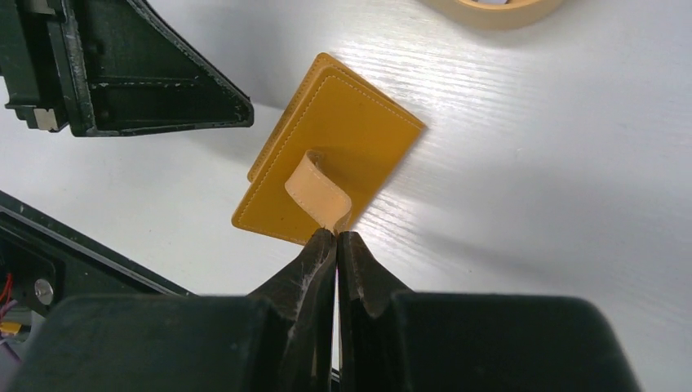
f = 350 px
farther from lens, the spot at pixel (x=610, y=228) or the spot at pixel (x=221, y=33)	The spot at pixel (x=221, y=33).
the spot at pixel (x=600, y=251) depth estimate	19 centimeters.
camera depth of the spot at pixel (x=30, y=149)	36 centimeters.
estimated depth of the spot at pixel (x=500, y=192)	20 centimeters.
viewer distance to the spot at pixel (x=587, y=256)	19 centimeters.
